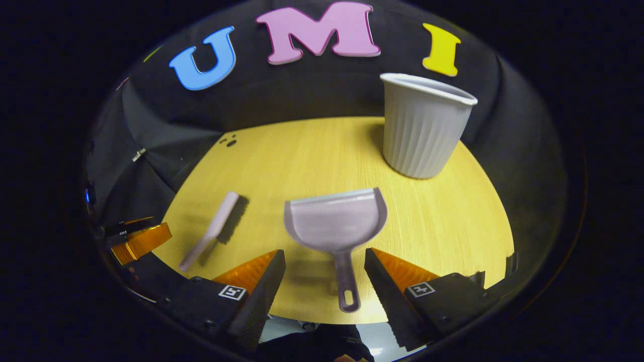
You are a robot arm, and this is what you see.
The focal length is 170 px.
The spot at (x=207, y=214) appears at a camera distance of 13.4 inches.
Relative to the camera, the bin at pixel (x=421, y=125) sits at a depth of 9.3 inches.
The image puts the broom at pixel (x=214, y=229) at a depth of 10.6 inches.
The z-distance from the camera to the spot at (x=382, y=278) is 3.7 inches.
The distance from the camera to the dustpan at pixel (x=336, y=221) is 12.2 inches.
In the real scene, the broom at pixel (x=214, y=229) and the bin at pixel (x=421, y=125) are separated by 18.4 inches, point to point.
